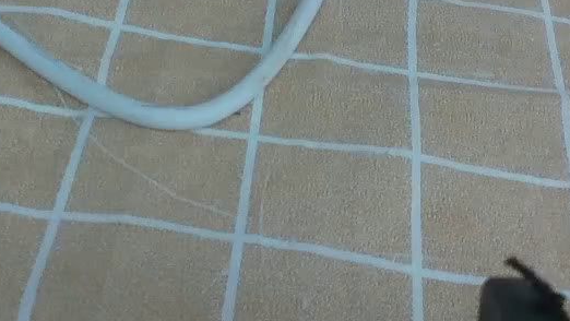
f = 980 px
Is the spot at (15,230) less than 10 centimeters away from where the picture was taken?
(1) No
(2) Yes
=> (1)
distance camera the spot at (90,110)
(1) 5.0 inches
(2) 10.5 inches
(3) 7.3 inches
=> (2)
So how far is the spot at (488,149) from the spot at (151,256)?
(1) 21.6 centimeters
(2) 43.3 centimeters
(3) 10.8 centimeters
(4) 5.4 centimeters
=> (3)
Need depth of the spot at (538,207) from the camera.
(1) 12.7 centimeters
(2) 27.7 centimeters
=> (2)
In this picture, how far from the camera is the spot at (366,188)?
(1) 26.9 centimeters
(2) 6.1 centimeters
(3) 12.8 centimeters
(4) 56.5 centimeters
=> (1)
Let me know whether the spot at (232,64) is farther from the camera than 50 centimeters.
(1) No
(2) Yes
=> (1)
